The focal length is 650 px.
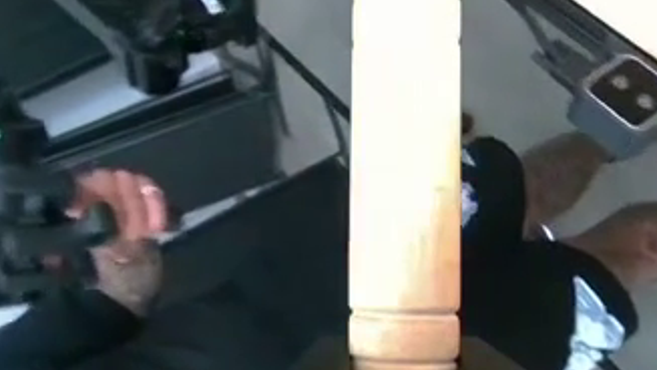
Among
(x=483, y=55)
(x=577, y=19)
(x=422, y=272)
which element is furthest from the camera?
(x=483, y=55)

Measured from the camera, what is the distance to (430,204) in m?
0.095

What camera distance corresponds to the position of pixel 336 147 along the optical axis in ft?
8.853

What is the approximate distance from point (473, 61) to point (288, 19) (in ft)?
3.147

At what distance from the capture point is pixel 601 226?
1.084m

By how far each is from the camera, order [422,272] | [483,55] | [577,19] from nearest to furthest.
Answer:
1. [422,272]
2. [577,19]
3. [483,55]

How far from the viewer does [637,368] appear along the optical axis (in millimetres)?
1854

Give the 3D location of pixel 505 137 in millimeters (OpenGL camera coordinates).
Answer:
(493, 128, -1820)

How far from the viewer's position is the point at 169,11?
0.714 meters

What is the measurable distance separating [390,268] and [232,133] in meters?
2.918

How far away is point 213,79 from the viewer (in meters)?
3.116

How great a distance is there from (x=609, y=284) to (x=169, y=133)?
2189mm

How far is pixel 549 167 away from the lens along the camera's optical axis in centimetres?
119.8

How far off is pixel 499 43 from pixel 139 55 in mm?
1183

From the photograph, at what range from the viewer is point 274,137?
3088mm

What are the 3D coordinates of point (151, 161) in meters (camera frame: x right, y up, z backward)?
(-0.754, 0.093, -2.827)

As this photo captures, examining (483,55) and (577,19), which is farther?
(483,55)

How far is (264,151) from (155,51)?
2.397 meters

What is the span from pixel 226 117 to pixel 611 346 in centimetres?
223.1

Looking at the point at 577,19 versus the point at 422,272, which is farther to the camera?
the point at 577,19

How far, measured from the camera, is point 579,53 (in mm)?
395

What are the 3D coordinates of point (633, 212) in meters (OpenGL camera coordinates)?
(0.524, -0.047, -1.100)
